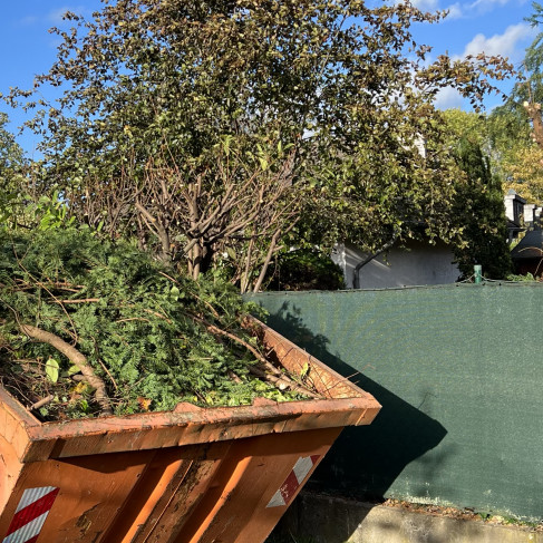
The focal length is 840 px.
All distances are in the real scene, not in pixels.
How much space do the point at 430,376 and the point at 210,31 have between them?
6966mm

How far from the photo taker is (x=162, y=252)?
8.89 meters

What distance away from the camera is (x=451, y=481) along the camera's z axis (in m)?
5.44

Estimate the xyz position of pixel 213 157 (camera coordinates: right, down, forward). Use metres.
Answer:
(-0.73, -1.42, 10.55)

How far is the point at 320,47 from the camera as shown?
1148 centimetres

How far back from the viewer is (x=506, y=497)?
16.8 ft

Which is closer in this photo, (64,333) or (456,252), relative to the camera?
(64,333)

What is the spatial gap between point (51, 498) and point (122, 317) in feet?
3.52

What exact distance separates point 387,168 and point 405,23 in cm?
214

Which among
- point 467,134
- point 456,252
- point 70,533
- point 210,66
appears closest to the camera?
point 70,533

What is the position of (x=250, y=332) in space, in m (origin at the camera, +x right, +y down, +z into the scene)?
(-0.12, 0.35, 4.74)

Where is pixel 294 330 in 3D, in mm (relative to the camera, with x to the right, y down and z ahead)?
(176, 448, 6371)

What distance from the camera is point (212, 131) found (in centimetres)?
1121

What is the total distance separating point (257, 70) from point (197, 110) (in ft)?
3.27

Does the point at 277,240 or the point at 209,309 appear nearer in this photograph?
the point at 209,309

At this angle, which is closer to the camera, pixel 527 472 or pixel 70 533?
pixel 70 533

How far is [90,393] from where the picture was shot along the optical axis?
359 centimetres

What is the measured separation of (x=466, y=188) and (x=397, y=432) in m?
15.4

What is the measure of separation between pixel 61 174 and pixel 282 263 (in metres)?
4.93

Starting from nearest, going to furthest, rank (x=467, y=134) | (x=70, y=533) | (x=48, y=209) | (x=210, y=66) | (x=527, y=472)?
1. (x=70, y=533)
2. (x=527, y=472)
3. (x=48, y=209)
4. (x=210, y=66)
5. (x=467, y=134)

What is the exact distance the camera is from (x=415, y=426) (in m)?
5.64

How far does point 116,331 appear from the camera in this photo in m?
3.95

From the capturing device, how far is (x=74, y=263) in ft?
14.9
